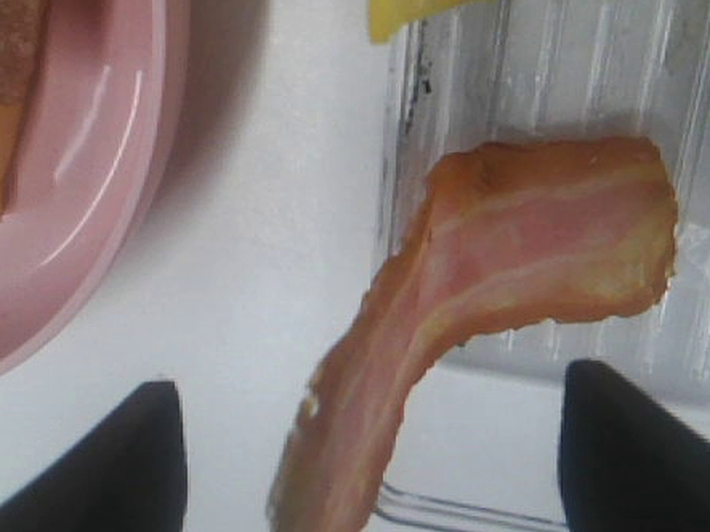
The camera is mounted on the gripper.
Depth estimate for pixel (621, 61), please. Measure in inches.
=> Somewhere near 6.8 in.
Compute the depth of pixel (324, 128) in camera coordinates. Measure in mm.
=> It's roughly 192 mm from the lens.
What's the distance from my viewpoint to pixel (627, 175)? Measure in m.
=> Maybe 0.170 m.
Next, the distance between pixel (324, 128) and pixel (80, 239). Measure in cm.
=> Around 7.0 cm, point to point.
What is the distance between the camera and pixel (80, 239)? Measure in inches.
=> Pixel (80, 239) sits about 8.1 in away.
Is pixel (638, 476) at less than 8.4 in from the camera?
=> Yes.
